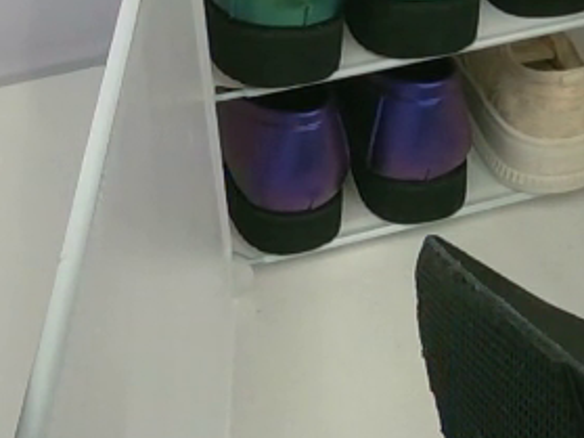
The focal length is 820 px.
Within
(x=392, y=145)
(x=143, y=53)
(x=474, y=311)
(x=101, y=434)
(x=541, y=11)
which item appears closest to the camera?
(x=474, y=311)

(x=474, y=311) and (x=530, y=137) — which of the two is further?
(x=530, y=137)

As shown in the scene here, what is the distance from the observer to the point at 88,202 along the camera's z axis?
0.17m

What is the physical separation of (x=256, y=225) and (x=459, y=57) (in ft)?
0.64

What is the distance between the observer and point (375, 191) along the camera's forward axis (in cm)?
56.3

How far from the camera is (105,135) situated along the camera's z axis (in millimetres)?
188

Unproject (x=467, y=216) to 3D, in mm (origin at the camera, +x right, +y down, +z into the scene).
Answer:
(122, -3, 596)

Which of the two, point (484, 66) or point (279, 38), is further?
point (484, 66)

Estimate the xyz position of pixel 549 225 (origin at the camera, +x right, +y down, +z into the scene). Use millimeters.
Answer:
(176, 3, 592)

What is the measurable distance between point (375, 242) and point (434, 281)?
1.451ft

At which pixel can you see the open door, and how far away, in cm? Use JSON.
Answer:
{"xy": [116, 342], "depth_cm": 18.9}

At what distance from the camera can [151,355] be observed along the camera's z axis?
0.24 meters

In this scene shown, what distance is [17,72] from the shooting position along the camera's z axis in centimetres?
72.4

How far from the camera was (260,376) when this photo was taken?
20.23 inches

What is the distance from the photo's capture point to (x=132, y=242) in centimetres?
21.1

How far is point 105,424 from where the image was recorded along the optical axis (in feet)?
0.58

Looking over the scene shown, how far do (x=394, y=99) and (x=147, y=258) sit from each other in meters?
0.32

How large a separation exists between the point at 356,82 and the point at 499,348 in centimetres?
43.7
